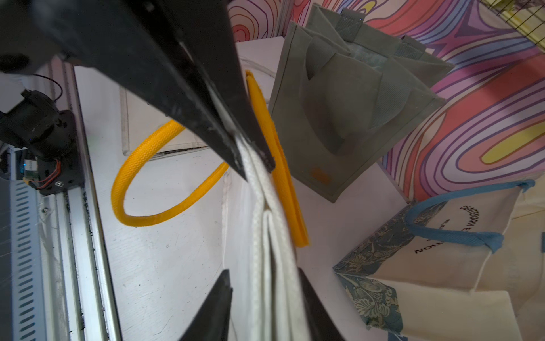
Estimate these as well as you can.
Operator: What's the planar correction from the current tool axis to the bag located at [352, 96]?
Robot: Right 147 mm, up 49 mm.
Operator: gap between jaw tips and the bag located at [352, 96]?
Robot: 316 mm.
